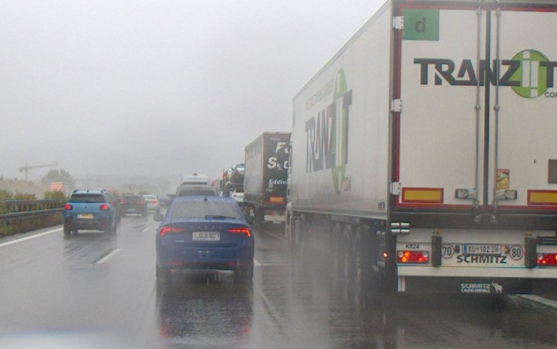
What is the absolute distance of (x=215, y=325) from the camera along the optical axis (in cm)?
1699

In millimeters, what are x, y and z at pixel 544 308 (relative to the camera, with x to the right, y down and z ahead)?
(7744, 3715, 29650)

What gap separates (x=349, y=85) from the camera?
43.8 ft

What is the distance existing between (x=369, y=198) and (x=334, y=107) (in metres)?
1.24

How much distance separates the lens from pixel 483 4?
43.6ft

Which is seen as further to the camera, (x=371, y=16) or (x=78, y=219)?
(x=78, y=219)

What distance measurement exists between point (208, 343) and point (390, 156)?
5.25 metres

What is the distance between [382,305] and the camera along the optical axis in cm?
1327

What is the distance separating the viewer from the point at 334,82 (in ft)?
43.9

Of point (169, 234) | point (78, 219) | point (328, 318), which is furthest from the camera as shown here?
point (78, 219)

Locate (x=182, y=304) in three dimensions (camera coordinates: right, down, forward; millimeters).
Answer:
(-1628, 2092, 16906)

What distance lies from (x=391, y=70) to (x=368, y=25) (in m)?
0.63

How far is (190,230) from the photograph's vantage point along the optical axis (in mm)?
16943

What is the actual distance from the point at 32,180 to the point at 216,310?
1575 centimetres

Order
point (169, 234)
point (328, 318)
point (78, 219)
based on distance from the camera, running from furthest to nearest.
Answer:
point (78, 219) → point (169, 234) → point (328, 318)

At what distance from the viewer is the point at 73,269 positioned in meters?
35.6

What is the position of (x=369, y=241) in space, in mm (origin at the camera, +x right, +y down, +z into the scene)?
(1201, 844, 13380)

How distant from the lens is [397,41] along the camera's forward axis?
13366 mm

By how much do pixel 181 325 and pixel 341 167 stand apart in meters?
4.98

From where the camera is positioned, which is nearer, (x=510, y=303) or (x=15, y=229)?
(x=510, y=303)

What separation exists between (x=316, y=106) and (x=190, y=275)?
468cm

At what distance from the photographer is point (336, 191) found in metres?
13.4

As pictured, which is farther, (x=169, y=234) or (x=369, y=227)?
(x=169, y=234)
